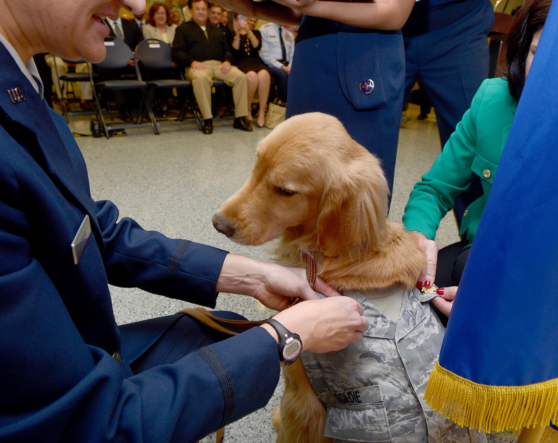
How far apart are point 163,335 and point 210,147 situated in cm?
354

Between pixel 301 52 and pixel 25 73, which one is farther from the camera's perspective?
pixel 301 52

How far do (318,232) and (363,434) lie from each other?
0.49m

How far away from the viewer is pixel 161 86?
490cm

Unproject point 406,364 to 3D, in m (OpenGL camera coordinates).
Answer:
(0.29, -0.32, -0.85)

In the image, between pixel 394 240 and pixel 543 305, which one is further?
pixel 394 240

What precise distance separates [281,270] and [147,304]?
40.2 inches

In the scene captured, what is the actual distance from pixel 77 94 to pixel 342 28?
7.64 meters

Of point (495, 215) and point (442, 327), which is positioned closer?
point (495, 215)

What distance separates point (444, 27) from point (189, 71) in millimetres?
4341

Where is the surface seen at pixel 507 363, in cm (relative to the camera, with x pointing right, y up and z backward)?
(35, -22, -57)

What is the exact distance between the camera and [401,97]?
1357 millimetres

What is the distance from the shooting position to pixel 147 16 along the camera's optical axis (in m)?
6.34

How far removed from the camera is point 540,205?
1.66ft

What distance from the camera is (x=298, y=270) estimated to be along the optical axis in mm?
1047

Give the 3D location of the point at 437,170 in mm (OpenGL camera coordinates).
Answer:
(605, 196, -1443)

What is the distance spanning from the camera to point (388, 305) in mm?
936

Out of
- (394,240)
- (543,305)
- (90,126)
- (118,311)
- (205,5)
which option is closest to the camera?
(543,305)

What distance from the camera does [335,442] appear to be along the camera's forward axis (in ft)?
3.17

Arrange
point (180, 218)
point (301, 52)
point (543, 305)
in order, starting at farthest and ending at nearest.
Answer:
point (180, 218) → point (301, 52) → point (543, 305)

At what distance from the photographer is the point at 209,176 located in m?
3.38

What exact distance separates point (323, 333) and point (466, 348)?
297 mm

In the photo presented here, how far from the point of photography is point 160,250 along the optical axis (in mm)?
1047
